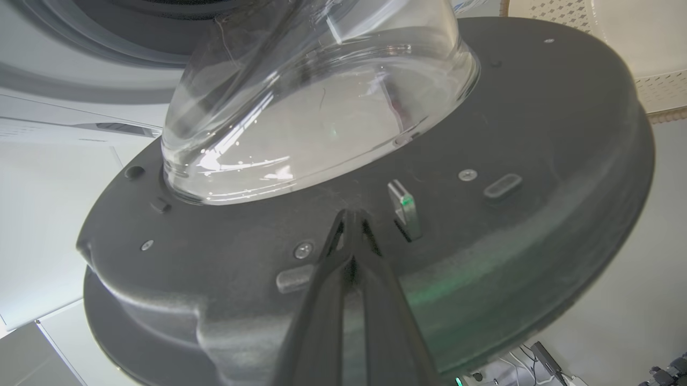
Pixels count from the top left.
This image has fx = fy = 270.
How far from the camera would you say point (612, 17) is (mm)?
Point (612, 17) sits about 349 millimetres away.
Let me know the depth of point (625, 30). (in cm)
Estimated at 35 centimetres.
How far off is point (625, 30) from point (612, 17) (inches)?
It's about 1 inch.
